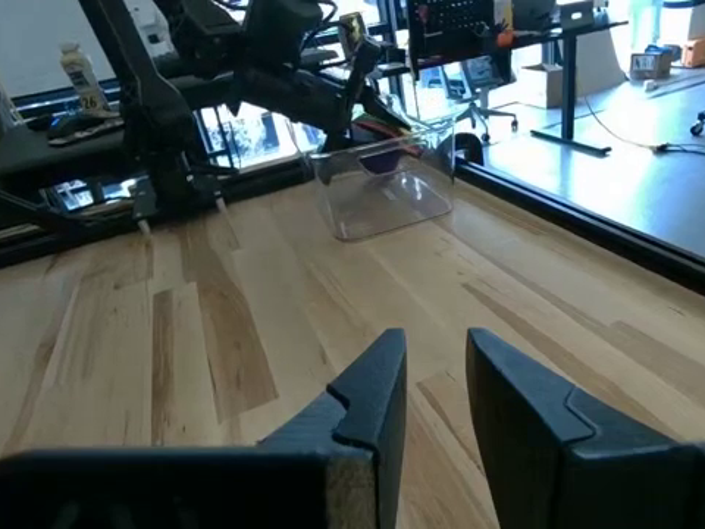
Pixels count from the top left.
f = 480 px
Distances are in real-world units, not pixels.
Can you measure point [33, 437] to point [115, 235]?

394 mm

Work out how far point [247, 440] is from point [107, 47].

541 mm

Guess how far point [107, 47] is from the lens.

620 mm

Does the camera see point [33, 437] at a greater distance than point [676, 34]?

Nope

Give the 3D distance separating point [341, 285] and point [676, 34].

5162 mm

